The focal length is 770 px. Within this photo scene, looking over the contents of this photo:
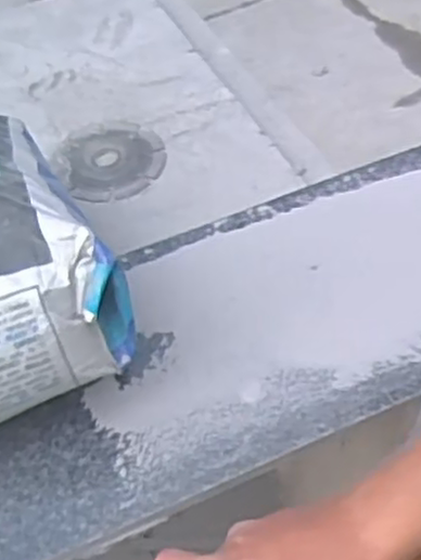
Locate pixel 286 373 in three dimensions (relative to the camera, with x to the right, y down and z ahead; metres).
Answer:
(0.052, 0.064, 0.538)

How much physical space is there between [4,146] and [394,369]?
0.315 metres

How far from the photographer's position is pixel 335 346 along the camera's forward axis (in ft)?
1.808

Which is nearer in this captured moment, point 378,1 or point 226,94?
point 226,94

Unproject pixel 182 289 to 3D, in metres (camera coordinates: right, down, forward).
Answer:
(-0.021, 0.007, 0.583)

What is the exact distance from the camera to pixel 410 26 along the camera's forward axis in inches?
80.00

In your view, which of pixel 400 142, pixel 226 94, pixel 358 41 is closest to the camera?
pixel 226 94

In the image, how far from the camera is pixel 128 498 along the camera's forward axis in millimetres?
485

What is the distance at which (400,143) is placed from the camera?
5.848 ft

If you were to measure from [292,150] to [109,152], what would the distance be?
0.564 ft

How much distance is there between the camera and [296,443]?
0.506 m

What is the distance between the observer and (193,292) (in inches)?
22.92

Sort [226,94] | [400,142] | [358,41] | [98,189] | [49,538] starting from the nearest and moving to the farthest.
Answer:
[49,538], [98,189], [226,94], [400,142], [358,41]

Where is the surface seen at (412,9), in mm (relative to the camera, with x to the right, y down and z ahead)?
(546, -733, 2070)

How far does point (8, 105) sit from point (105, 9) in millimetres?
191

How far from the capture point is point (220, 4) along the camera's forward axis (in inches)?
81.47

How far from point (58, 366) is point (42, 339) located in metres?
0.022

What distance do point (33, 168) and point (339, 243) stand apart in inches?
9.63

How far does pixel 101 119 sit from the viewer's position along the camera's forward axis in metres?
0.736

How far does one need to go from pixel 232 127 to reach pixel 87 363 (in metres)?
0.346

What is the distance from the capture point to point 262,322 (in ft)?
1.851

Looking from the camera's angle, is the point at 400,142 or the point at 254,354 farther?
the point at 400,142

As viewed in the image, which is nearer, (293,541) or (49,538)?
(293,541)
